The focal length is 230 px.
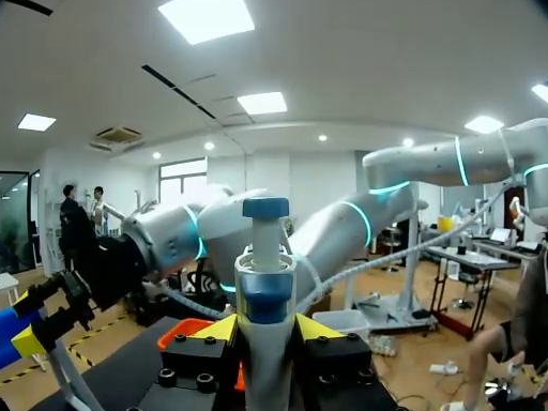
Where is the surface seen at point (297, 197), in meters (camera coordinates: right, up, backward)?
(0.529, 0.187, -5.221)

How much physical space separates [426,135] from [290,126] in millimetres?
2602

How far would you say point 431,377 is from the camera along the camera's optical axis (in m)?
0.962

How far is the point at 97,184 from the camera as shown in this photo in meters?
3.942

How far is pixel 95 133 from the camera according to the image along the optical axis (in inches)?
114.29

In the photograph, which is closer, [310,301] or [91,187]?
[310,301]

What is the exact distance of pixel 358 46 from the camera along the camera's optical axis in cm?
165.3

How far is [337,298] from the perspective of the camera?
2663mm

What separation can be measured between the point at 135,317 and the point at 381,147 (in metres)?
5.453

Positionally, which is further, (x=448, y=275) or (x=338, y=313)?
(x=448, y=275)

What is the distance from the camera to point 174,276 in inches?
96.14

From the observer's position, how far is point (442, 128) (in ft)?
10.335

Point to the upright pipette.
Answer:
(263, 275)

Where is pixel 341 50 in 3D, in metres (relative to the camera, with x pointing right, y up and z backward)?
(0.661, 1.520, -1.763)

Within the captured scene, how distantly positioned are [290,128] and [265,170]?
160.5 cm

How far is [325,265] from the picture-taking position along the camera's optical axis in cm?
29.8

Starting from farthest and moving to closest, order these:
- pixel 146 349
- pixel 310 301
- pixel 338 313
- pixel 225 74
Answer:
pixel 225 74, pixel 338 313, pixel 146 349, pixel 310 301

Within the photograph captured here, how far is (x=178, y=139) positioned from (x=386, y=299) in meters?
4.259
